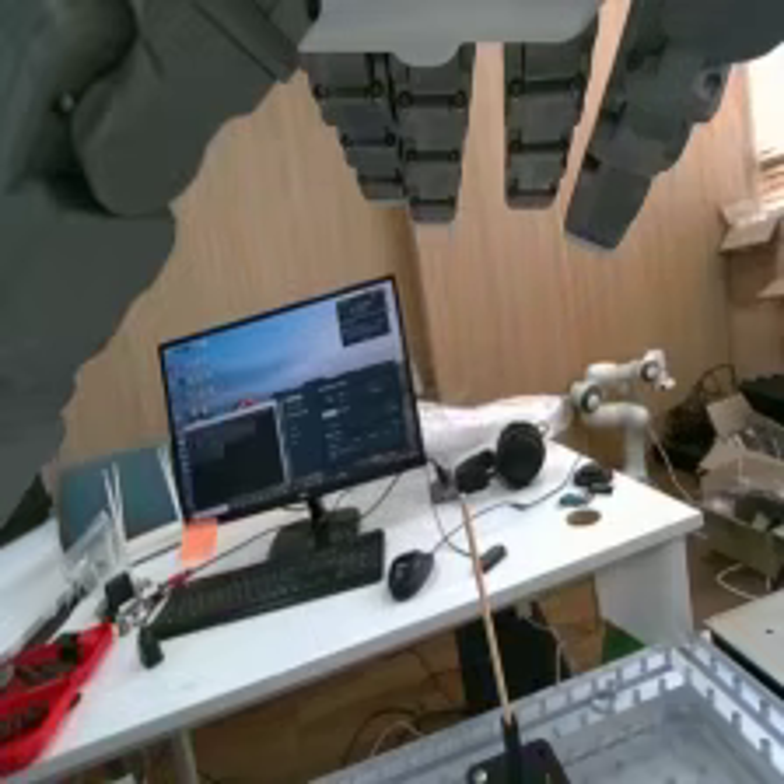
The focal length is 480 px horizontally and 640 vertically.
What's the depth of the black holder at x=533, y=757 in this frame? From the viewpoint of this photo, the black holder at x=533, y=757 is 0.370 metres away.
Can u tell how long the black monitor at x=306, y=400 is End to end, the black monitor at x=306, y=400 spans about 0.536 metres.
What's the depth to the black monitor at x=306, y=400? The black monitor at x=306, y=400 sits 1.049 metres from the camera.
